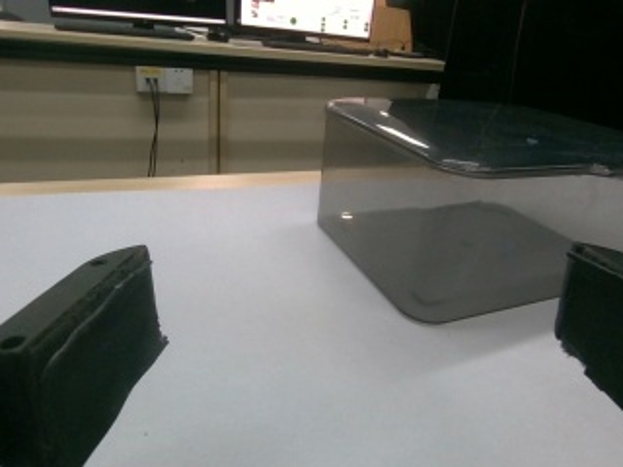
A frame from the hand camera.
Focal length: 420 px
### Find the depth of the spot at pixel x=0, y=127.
1215 millimeters

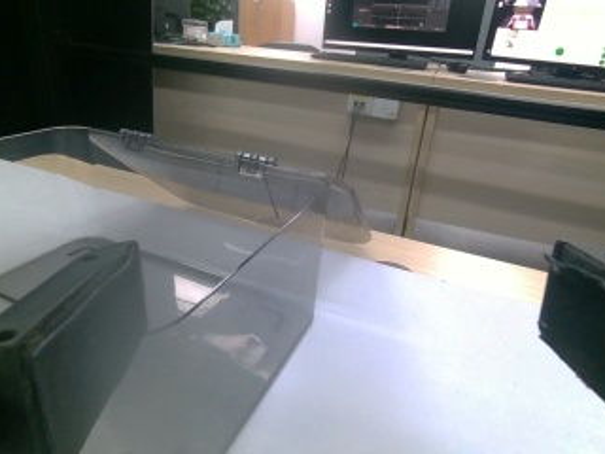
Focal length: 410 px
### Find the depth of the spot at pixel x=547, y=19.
1360 millimeters

